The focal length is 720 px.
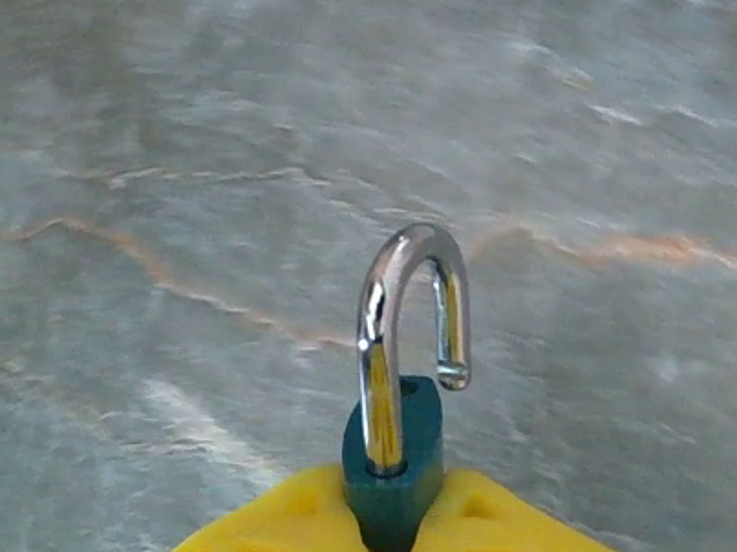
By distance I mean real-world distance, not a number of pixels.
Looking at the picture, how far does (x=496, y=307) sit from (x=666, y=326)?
0.120ft

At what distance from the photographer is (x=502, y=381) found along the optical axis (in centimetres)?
15.8

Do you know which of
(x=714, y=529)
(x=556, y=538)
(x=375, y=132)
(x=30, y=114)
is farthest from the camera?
(x=30, y=114)

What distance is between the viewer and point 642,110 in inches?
6.07

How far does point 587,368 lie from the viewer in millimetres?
153

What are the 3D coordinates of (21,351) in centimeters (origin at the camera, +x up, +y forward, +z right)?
(-2.0, 19.4, -9.2)

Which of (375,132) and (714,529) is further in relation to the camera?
(375,132)

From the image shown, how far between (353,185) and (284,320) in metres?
0.037

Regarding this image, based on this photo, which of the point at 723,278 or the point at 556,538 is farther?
the point at 723,278

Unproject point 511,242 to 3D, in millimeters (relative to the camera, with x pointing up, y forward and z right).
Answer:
(8, 160, 32)

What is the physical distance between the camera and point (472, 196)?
163 mm

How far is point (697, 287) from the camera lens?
149mm

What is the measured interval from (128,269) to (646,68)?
0.443ft

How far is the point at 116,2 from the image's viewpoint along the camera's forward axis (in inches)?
7.65

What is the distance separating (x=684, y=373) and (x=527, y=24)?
86 mm

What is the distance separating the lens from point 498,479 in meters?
0.157

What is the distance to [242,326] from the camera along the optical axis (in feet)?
0.579

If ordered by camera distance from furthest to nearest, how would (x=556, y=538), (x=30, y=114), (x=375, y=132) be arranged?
(x=30, y=114), (x=375, y=132), (x=556, y=538)

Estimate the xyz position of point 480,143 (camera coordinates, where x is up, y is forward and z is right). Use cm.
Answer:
(3.1, 16.4, 2.6)

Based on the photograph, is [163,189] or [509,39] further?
[163,189]

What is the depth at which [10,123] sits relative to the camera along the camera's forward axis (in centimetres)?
20.1

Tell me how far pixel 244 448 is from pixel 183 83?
0.094 metres

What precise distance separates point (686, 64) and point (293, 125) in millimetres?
93
